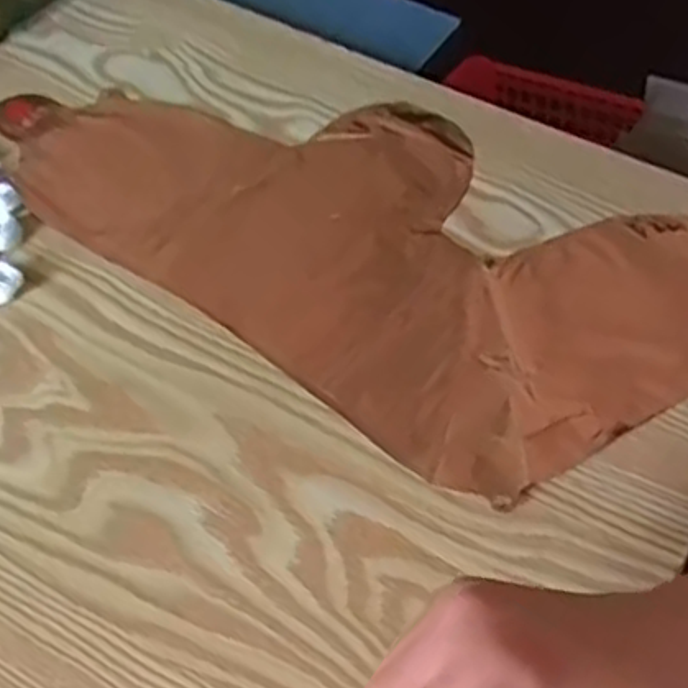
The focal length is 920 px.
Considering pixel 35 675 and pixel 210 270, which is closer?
pixel 35 675

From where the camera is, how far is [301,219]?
0.53m

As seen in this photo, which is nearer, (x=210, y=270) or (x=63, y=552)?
(x=63, y=552)

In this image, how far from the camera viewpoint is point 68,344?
1.590 feet

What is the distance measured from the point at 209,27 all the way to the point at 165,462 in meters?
0.34

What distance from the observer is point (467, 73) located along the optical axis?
1.08m

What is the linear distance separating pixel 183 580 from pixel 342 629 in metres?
0.07

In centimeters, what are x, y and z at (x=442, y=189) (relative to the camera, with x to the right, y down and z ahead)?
(5.8, -8.5, 54.1)

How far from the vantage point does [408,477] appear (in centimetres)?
42.5

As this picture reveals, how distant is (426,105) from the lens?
0.59 metres

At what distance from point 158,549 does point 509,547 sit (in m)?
0.16

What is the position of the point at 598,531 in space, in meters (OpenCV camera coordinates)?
(0.114, 0.085, 0.399)

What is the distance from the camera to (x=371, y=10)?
696mm

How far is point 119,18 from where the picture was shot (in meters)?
0.66

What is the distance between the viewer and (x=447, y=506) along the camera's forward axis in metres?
0.41

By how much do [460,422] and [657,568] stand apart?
0.11 m

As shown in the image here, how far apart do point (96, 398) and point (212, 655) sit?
149 millimetres

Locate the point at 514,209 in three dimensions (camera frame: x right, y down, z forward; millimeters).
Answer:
(97, -73, 530)

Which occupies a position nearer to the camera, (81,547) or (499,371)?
(81,547)

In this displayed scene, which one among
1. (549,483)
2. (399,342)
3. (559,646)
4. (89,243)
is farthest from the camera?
(89,243)

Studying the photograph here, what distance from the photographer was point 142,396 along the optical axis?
0.46 m

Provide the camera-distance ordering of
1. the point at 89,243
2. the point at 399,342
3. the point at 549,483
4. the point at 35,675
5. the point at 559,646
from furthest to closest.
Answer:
the point at 89,243
the point at 399,342
the point at 549,483
the point at 35,675
the point at 559,646

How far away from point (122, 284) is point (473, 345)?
0.19 m
